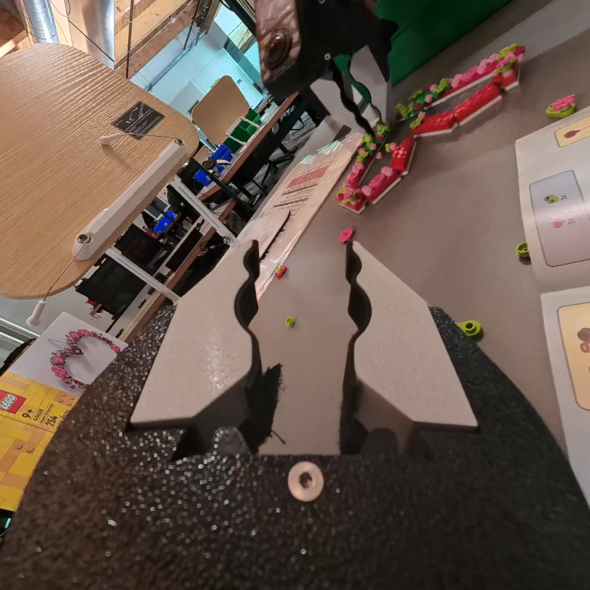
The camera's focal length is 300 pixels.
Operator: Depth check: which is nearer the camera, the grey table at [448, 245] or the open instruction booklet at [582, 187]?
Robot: The nearer one is the open instruction booklet.
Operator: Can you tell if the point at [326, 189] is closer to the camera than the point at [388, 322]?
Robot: No.
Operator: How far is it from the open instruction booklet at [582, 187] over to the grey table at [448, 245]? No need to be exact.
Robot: That's roughly 65 mm.
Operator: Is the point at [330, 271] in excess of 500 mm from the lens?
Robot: No.
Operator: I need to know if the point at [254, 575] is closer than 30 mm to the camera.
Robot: No.
